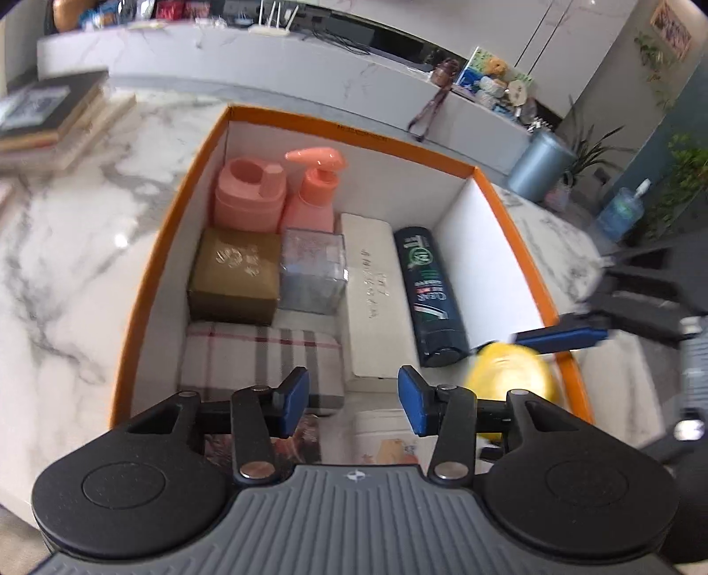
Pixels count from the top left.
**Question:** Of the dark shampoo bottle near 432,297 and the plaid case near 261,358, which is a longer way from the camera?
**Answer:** the dark shampoo bottle

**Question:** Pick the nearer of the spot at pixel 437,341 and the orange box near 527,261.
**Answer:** the orange box near 527,261

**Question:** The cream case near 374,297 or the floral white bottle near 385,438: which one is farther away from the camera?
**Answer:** the cream case

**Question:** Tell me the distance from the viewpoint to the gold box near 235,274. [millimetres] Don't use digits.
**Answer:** two hundred millimetres

